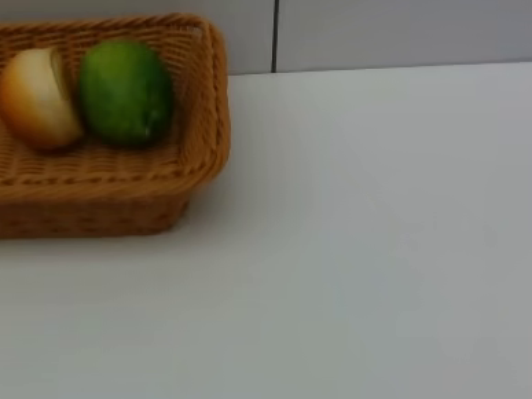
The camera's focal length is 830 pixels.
Q: So the gripper opens to 10 centimetres. Is the green fruit at column 125, row 84 too wide for it?
A: no
Q: To be centred horizontally in the shot, must the green fruit at column 125, row 84 move to the right or to the left?
A: right
